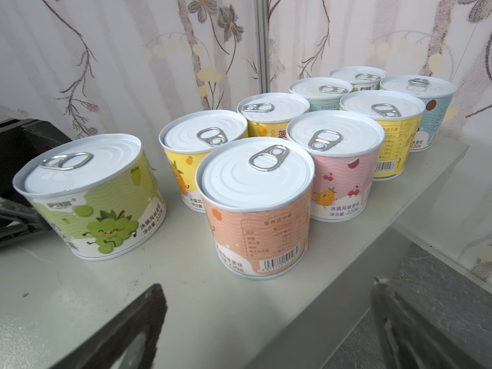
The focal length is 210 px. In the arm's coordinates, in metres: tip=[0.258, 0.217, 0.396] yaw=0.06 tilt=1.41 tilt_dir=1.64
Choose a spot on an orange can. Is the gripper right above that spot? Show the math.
Orange can: at (255, 208)
Where the gripper would land: (268, 334)
Error right in the picture ≈ -0.005 m
Error up in the picture ≈ 0.032 m
Picture right, in the arm's axes = (cos(yaw), sin(yaw)) = (cos(0.06), sin(0.06)) = (0.998, 0.060)
Picture up, in the arm's axes = (-sin(yaw), cos(yaw)) = (-0.060, 0.998)
Move = error right × picture right + error up × picture up = -0.005 × (0.998, 0.060) + 0.032 × (-0.060, 0.998) = (-0.007, 0.032) m
New position = tip + move = (0.258, 0.217) + (-0.007, 0.032) = (0.251, 0.249) m
Length of the move = √((-0.007)² + 0.032²) = 0.033 m
Lined up (within 0.02 m)? 0.033 ≥ 0.02, so no
